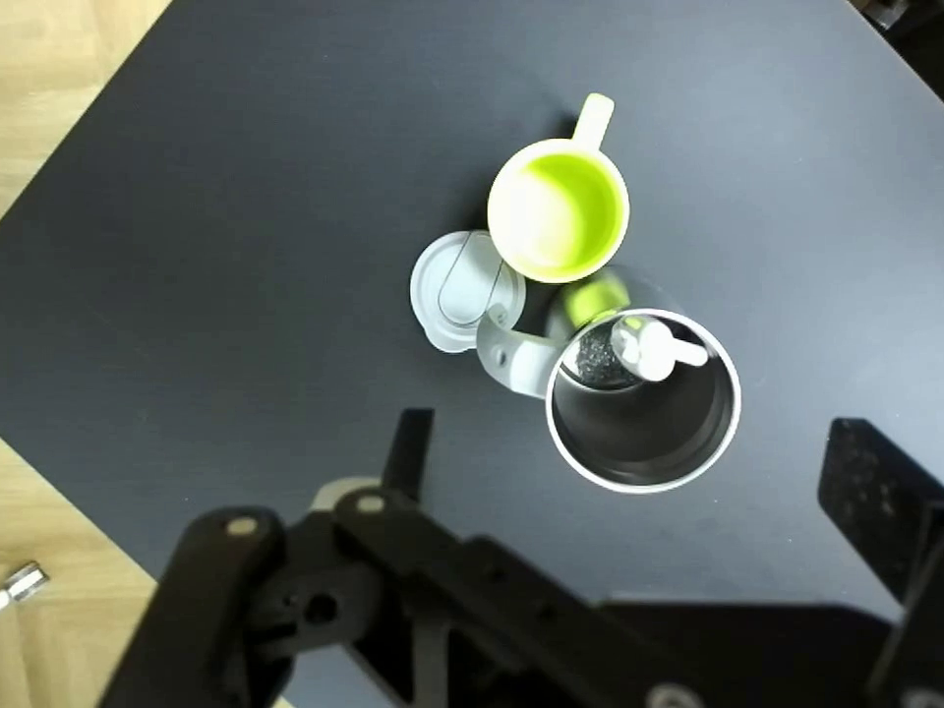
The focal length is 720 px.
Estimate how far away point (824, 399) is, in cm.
53.8
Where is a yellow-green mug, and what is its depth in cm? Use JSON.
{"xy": [558, 210], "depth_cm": 51.7}
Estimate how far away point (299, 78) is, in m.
0.525
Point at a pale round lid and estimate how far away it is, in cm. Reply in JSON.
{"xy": [464, 290], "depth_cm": 53.5}
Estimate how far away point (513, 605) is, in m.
0.086
